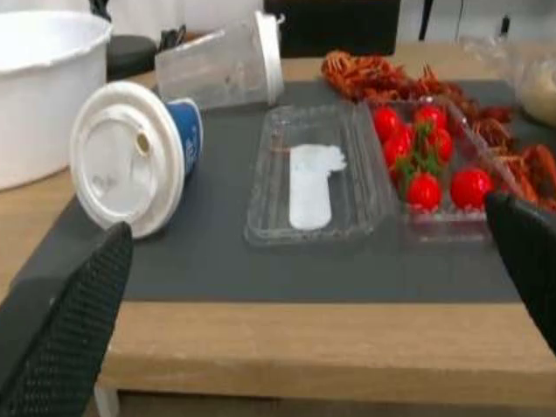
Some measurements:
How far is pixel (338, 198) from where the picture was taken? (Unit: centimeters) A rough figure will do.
37 cm
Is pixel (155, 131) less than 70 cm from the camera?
yes
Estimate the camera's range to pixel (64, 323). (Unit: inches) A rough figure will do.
3 in
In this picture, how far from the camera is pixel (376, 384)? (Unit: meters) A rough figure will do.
0.25 m
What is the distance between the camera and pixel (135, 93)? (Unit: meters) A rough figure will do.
0.31 m
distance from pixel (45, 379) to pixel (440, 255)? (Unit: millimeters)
288 mm
